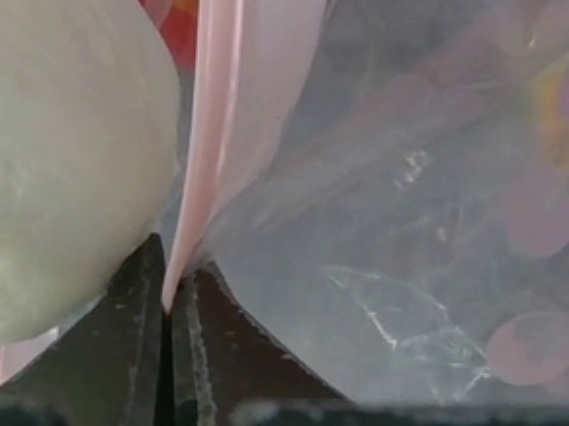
Q: Could you estimate how far the zip-top bag at (566, 75) is from the camera? No need to be exact.
A: 13 inches
Q: So how far away from us is the spot at pixel (18, 309) in this picture? No need to be exact.
A: 4 inches
Q: the camera and the spot at pixel (423, 374) more than 24 inches apart? Write 1 for yes and 0 for no.
A: 0
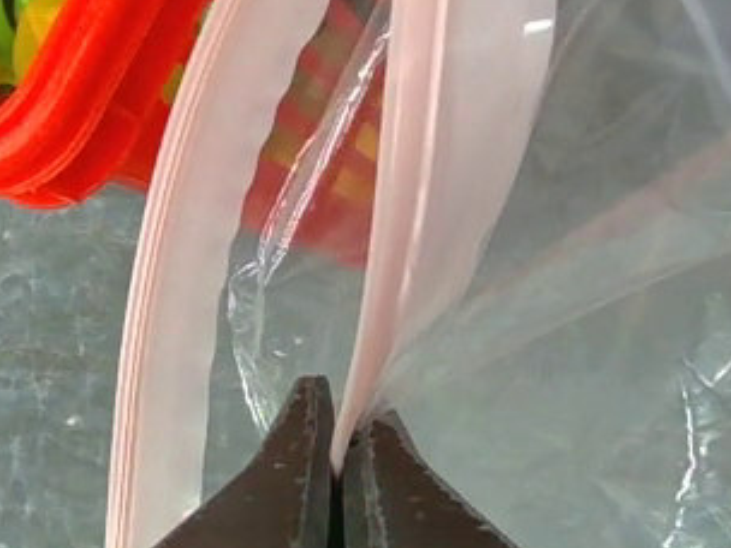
Q: Could you estimate how far the spot at pixel (70, 477) is from the camera? No need to be exact.
A: 18 inches
Q: So how far away from us is the spot at pixel (532, 402) in this picture? No need to be exact.
A: 13 inches
Q: the camera and the spot at pixel (34, 402) more than 10 inches apart? Write 1 for yes and 0 for no.
A: 1
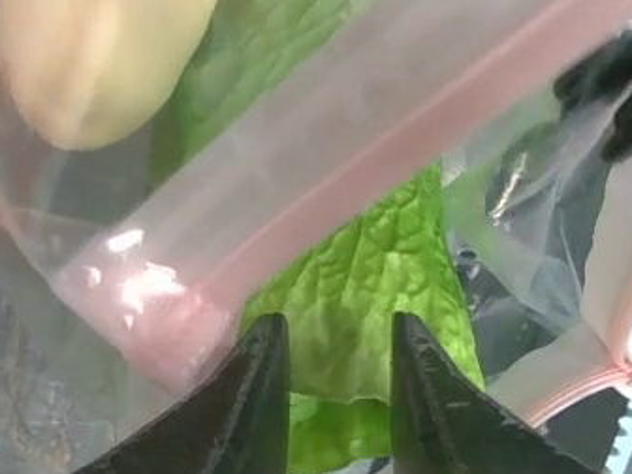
Q: Could you estimate how far the spot at pixel (189, 407) is from the camera? No need to be exact.
A: 4 inches
Q: So how far away from us is the spot at pixel (621, 25) in this picture? No need to be exact.
A: 3 inches
Q: the camera and the spot at pixel (228, 433) more than 7 inches apart? Write 1 for yes and 0 for no.
A: 0
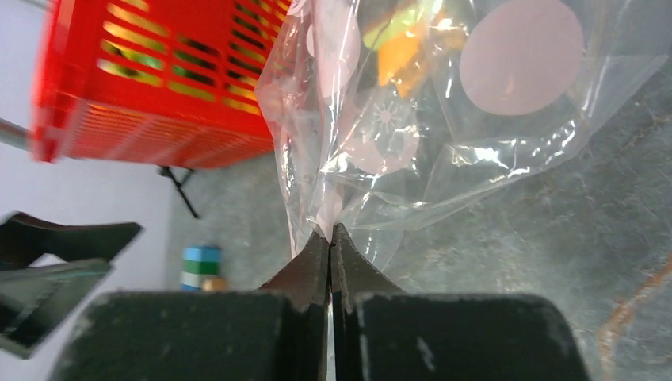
Q: Could you estimate how far the zip-top bag at (475, 158) is from the camera? No need to be exact.
A: 9 inches
Q: So how far away from us is the spot at pixel (48, 55) in this picture? No need to be exact.
A: 9 inches
Q: the camera and the spot at pixel (215, 133) more than 10 inches apart? Write 1 for yes and 0 for no.
A: 1
